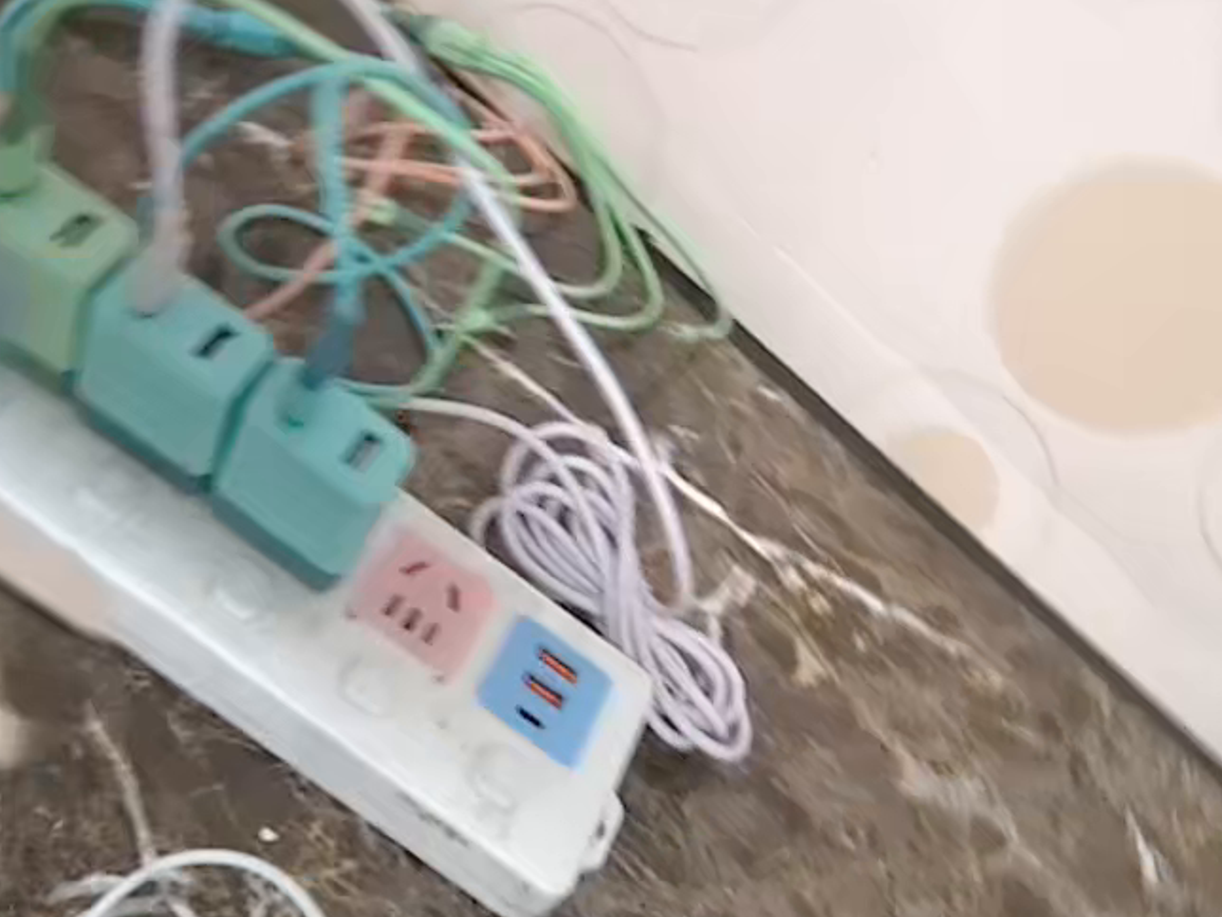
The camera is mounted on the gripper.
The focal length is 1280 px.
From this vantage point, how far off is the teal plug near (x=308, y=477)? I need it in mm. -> 312mm
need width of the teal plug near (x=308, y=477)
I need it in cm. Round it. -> 4cm
